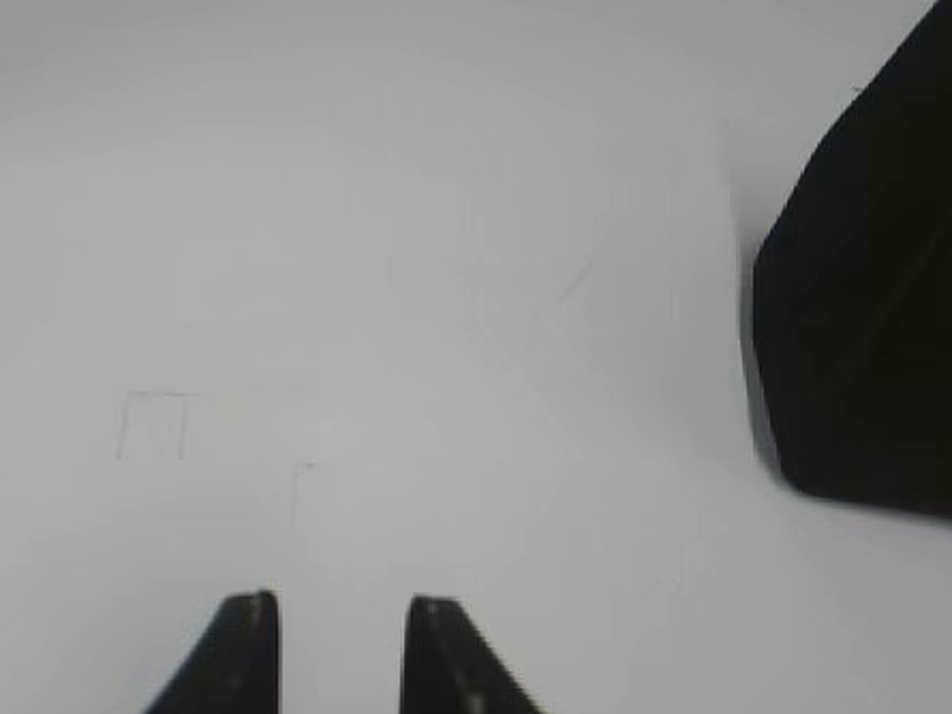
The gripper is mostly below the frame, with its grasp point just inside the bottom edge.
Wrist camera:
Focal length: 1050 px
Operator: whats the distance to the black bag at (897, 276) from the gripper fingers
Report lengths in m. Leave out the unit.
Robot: 0.27
